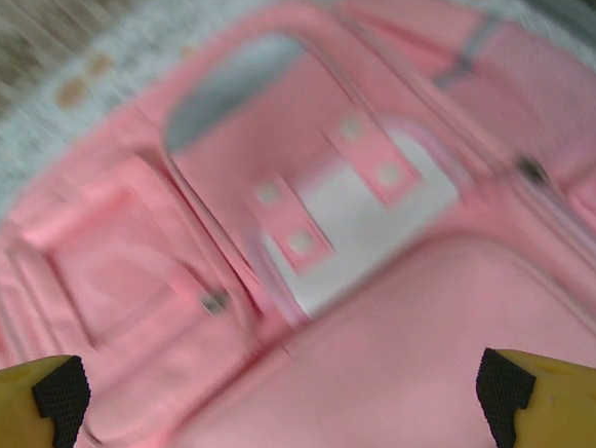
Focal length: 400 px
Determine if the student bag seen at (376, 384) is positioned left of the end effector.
No.
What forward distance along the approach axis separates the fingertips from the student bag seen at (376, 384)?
Roughly 6.5 centimeters.
